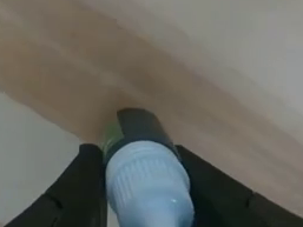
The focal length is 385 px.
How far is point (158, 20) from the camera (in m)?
0.112
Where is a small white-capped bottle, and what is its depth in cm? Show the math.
Pixel: (149, 191)
Endpoints: (108, 191), (188, 177)
Apparent span = √((188 − 108)² + (191 − 177)²) = 81 px
Actual span ≈ 1.7 cm
Depth = focal length × actual span ÷ apparent span = 385 × 1.7 ÷ 81 = 8.1 cm
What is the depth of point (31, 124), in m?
0.117
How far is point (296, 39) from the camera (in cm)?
11.6
